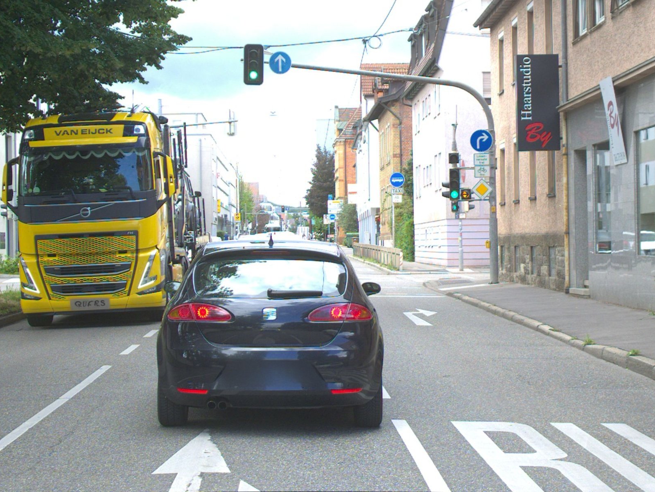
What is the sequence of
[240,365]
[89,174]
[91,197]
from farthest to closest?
[89,174] > [91,197] > [240,365]

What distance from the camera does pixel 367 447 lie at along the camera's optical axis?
995 centimetres

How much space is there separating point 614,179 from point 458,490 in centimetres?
1939

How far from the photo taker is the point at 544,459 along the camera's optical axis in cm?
958

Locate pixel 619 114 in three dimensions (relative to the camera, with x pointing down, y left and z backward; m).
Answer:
(-2.31, -5.17, -24.87)

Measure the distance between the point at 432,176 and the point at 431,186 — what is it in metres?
0.45

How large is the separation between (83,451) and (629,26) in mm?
17281

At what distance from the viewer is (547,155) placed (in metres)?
33.6

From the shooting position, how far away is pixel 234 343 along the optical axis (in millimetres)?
10021

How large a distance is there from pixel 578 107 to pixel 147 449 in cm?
1980

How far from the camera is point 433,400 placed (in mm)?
12994

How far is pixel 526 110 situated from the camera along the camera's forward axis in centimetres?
3611

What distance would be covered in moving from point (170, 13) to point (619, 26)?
9.23 meters

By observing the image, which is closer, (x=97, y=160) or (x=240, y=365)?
(x=240, y=365)

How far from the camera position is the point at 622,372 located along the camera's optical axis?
16021 mm

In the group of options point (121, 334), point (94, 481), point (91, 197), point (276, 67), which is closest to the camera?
point (94, 481)

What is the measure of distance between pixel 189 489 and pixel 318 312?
214cm

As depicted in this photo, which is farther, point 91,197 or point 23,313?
point 23,313

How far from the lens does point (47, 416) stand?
39.2 feet

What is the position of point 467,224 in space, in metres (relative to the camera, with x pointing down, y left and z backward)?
(-0.78, -5.18, -52.04)

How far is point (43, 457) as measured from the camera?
9.67m

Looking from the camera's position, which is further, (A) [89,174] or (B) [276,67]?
(B) [276,67]

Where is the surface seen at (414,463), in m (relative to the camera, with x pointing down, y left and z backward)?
(1.45, -0.59, -9.43)
